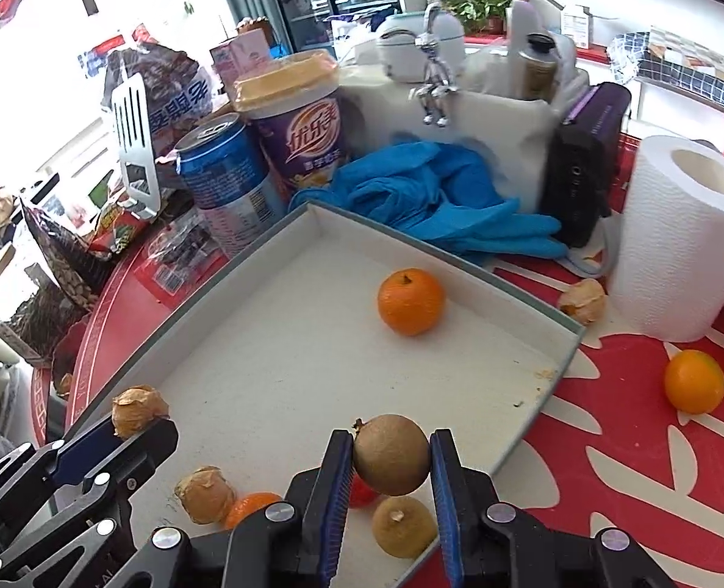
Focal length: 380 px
Q: How much more distant than the brown round fruit near (391, 462) is pixel (306, 414)?
A: roughly 92 mm
Q: What's the depth to pixel (588, 452)?
A: roughly 143 mm
Q: Please report the distance between the lens and the red tablecloth near (693, 507).
A: roughly 104 mm
Q: How far away from the viewer does pixel (141, 153) sit?
A: roughly 282 mm
Q: Give the 3D distance separating the brown round fruit near (391, 462) and the red tablecloth near (693, 507).
A: roughly 158 mm
Q: Can you tell how far pixel (372, 426) is from the camera?
A: roughly 107 mm
